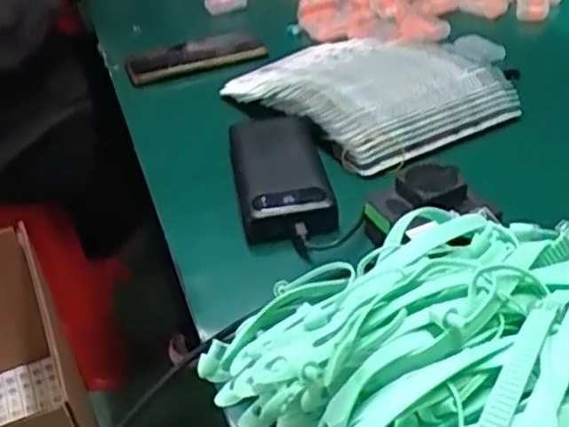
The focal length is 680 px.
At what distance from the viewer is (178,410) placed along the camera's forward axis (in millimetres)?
1127

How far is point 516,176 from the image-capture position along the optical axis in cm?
61.8

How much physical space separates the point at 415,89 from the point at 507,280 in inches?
11.00

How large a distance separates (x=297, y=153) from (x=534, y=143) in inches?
9.24

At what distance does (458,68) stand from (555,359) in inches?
14.64

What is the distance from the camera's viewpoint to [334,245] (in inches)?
19.57

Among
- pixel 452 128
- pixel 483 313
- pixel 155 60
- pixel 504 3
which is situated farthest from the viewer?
pixel 504 3

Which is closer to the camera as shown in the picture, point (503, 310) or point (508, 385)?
point (508, 385)

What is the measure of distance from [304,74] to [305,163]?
0.450ft

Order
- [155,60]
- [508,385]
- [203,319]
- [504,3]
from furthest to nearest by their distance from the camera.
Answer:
[504,3], [155,60], [203,319], [508,385]

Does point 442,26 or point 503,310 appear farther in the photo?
point 442,26

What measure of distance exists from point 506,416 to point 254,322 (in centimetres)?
18.0

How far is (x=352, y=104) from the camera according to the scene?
0.585m

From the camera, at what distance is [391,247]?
0.420 m

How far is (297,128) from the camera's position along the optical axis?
0.590 metres

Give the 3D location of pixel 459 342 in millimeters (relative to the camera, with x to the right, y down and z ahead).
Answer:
(85, 62, 327)

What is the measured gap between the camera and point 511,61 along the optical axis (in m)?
0.712

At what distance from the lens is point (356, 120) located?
22.64 inches

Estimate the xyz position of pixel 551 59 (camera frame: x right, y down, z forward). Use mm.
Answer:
(289, -166, 729)

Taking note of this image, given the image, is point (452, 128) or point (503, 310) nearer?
point (503, 310)

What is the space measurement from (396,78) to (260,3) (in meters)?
0.358

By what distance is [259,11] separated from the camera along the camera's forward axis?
89.0 cm

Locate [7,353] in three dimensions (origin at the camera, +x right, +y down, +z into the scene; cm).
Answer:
(-42.1, 21.3, 103.9)
